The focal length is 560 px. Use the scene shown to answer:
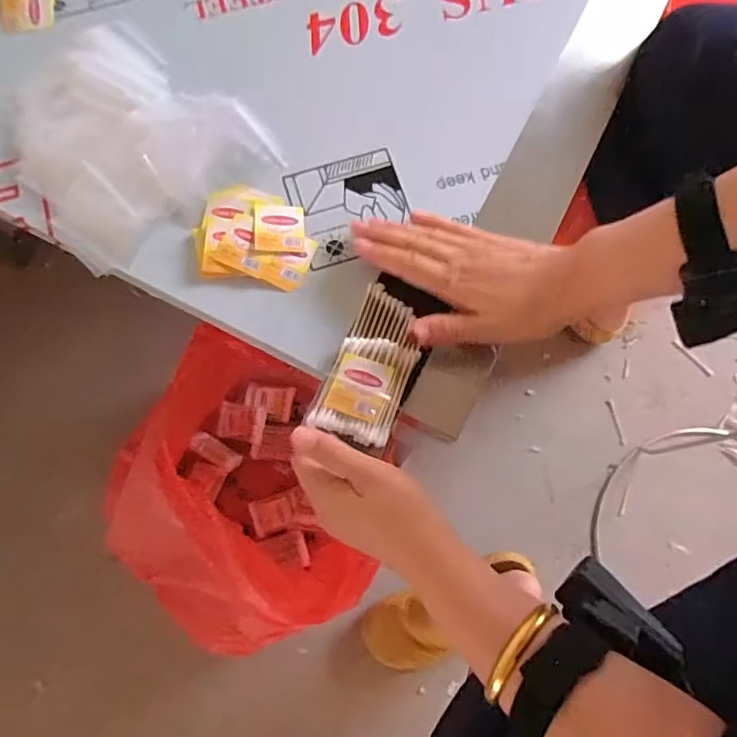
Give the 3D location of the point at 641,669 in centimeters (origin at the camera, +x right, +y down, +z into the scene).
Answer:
(14.4, 15.9, 29.8)

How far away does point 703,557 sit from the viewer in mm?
793

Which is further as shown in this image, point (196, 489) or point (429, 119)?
point (196, 489)

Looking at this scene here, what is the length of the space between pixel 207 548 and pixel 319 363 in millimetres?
296

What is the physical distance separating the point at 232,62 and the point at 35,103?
17.0 cm

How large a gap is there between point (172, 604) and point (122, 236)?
51.9 centimetres

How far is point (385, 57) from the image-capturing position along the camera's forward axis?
512mm

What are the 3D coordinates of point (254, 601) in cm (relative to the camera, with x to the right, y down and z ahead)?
(-11.9, 24.3, 58.9)

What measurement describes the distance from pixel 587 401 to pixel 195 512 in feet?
2.01

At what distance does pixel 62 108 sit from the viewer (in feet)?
1.56

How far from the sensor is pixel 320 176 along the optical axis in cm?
47.2

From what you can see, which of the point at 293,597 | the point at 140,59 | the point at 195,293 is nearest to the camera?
the point at 195,293

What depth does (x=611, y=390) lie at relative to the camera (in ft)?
2.94

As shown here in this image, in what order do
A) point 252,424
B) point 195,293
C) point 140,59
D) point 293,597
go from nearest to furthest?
point 195,293 < point 140,59 < point 293,597 < point 252,424

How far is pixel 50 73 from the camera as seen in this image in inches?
19.13

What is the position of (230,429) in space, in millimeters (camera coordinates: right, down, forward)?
(-212, 93, 869)

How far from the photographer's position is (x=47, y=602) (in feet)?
2.83

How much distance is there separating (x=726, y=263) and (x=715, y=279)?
0.41 inches

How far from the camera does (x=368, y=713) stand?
776 mm

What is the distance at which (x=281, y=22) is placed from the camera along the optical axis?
1.696 feet

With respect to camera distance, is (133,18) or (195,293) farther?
(133,18)

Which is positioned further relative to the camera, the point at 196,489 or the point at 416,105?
the point at 196,489

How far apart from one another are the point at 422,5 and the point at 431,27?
22 mm
